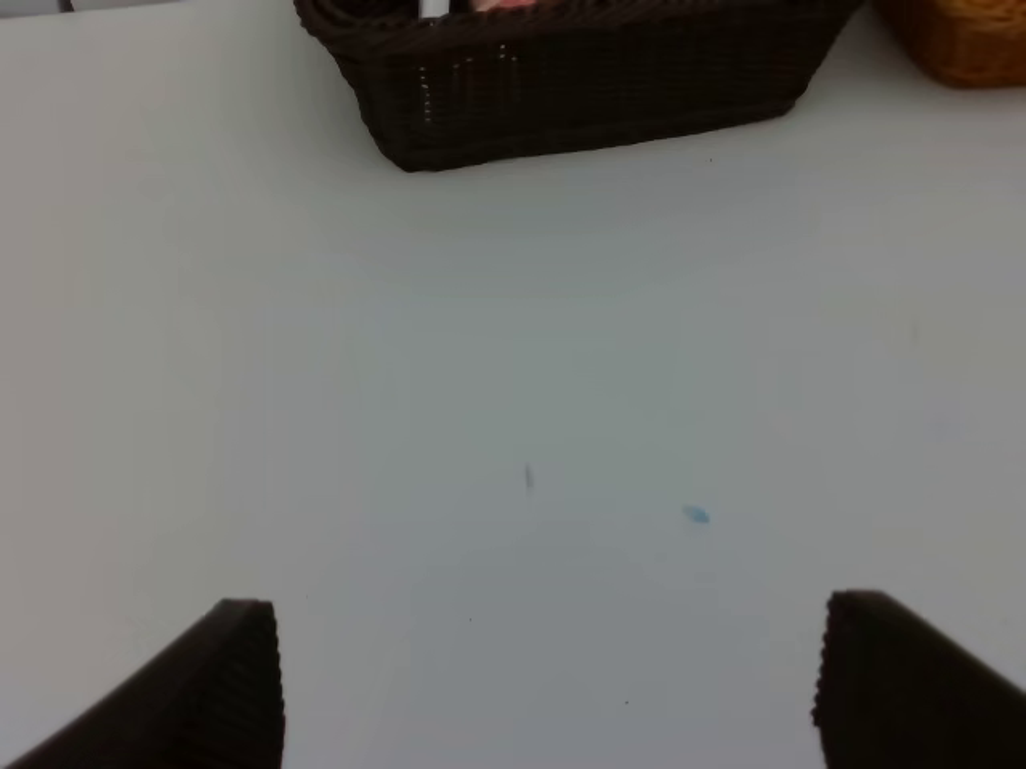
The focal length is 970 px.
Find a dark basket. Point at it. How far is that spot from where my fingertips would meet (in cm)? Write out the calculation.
Where the fingertips would meet: at (548, 627), depth ≈ 12.4 cm
Dark basket: at (557, 76), depth ≈ 48.6 cm
Forward = object depth - fingertip depth = 48.6 - 12.4 = 36.2 cm
Right of the fingertips ≈ 1.4 cm
Down from the fingertips ≈ -18.7 cm
Distance = √(forward² + right² + down²) = √(36.2² + 1.4² + (-18.7)²) = 40.8 cm
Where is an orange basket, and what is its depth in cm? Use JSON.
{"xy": [967, 40], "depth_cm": 53.5}
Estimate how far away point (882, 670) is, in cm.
10.4
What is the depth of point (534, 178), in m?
0.544
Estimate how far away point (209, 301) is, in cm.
48.1
